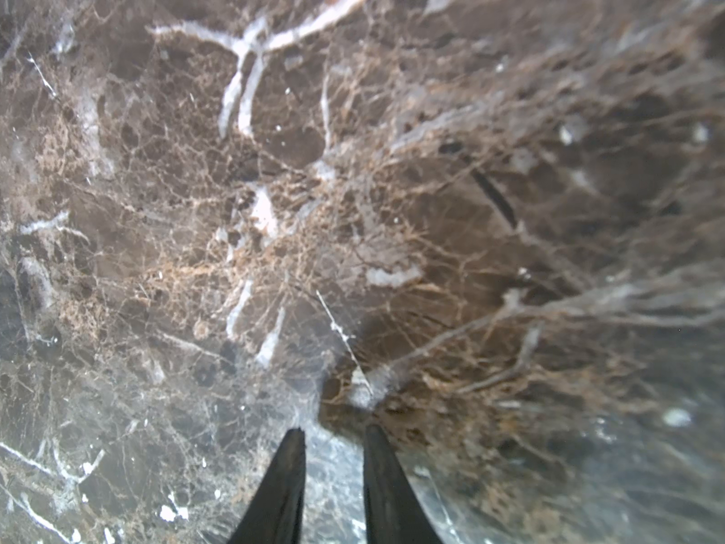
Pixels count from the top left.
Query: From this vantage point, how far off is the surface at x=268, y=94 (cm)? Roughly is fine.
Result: ~9 centimeters.
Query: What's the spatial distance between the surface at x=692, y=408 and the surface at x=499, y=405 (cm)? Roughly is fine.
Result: ~4 centimeters.
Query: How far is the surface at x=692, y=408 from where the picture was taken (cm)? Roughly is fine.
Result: ~7 centimeters.
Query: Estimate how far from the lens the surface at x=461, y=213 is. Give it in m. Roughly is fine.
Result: ~0.08 meters.
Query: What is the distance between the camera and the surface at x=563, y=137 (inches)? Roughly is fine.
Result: ~3 inches.
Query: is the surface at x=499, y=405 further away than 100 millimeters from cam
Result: No.
